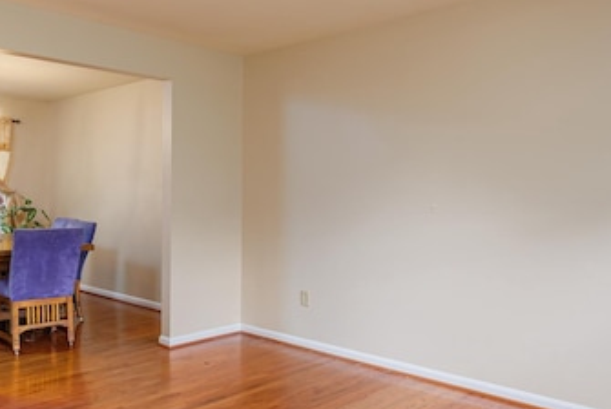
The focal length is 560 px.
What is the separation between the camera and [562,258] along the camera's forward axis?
3.38 m

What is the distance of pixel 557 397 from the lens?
11.1ft

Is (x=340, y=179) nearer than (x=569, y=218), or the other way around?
(x=569, y=218)

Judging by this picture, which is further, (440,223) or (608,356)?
(440,223)

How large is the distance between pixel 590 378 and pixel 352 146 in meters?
2.17

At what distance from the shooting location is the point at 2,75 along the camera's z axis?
5.63 m

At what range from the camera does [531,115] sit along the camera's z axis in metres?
3.51

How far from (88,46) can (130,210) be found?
2.72 meters

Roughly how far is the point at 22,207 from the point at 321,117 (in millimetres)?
3978

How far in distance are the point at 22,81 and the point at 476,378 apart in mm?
5369

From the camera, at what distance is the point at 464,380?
3.73 m

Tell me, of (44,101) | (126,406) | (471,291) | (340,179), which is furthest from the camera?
(44,101)

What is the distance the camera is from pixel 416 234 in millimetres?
3977

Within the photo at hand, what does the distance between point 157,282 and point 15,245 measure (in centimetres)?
205

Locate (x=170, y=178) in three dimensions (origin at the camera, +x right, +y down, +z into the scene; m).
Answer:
(-1.13, -0.21, 4.57)

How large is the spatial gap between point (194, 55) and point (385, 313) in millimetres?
2603

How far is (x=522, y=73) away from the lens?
3.55m

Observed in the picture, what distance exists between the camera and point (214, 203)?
488 centimetres

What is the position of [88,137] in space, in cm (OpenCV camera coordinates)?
(-273, -83, 683)

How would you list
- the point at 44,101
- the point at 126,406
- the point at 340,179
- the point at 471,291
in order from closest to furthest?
1. the point at 126,406
2. the point at 471,291
3. the point at 340,179
4. the point at 44,101

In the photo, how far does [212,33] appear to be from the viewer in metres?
4.35

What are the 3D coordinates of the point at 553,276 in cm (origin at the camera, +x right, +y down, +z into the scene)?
(142, 43, 340)

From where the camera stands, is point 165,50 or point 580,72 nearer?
point 580,72
